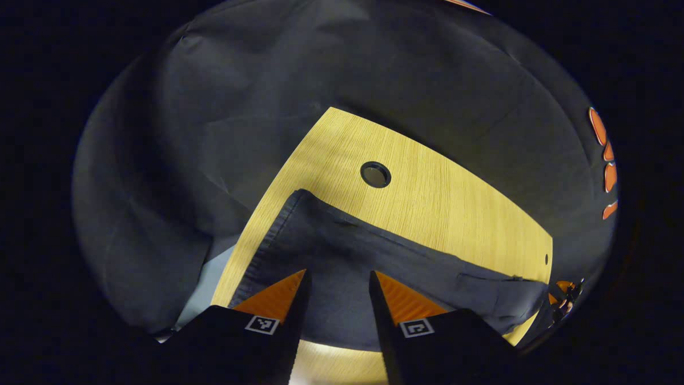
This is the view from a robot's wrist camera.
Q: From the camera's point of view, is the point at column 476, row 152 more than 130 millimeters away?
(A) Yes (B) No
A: A
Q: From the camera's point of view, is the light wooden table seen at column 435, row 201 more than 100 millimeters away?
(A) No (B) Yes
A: B
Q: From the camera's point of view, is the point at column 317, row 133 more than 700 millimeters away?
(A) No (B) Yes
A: A
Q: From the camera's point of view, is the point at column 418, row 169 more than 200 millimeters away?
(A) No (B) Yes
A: B
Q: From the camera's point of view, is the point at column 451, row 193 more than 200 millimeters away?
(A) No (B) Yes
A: B
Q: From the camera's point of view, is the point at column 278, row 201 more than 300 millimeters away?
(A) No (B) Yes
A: A
